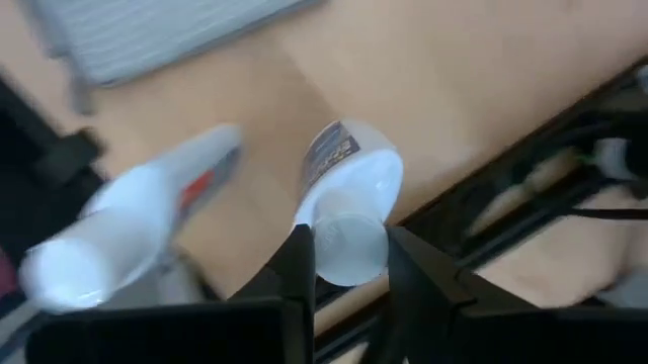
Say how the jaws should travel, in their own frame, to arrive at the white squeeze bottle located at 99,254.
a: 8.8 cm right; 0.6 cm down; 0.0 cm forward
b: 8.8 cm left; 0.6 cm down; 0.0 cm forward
b: 8.8 cm left; 0.6 cm down; 0.0 cm forward

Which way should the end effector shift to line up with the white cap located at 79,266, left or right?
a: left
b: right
a: left

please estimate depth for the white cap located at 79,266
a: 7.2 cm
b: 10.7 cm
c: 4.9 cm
b: 10.7 cm

